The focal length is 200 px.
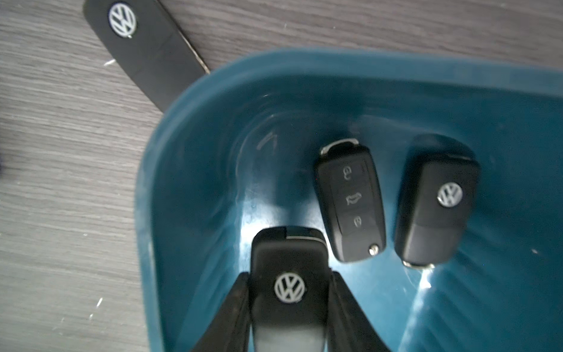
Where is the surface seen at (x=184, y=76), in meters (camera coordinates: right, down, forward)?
(-0.047, -0.045, 0.096)

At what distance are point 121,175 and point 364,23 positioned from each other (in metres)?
0.16

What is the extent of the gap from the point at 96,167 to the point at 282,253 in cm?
13.1

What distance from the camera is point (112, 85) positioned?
11.4cm

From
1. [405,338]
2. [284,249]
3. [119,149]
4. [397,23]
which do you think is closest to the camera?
[284,249]

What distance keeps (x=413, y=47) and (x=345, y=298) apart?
0.12m

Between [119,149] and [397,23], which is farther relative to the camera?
[119,149]

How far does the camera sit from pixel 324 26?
0.10 m

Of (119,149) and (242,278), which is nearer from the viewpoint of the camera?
(242,278)

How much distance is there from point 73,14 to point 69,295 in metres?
0.18

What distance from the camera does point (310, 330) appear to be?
8.0 centimetres

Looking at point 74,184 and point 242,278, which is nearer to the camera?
point 242,278

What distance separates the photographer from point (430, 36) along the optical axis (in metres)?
0.10

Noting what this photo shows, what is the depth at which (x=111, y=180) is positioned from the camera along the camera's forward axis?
0.427 feet

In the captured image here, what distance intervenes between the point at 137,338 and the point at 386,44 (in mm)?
266

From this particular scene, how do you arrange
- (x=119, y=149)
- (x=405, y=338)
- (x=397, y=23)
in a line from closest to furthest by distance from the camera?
(x=397, y=23)
(x=119, y=149)
(x=405, y=338)

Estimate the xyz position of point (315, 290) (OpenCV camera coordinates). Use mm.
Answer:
(13, 41, 79)

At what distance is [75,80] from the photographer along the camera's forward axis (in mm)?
114

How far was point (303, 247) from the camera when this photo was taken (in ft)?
0.26

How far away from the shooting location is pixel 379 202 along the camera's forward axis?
0.10m

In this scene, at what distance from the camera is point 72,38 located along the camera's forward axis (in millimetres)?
107

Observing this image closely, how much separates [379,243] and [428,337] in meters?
0.09

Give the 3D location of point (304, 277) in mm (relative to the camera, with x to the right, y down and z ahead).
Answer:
(9, 37, 79)
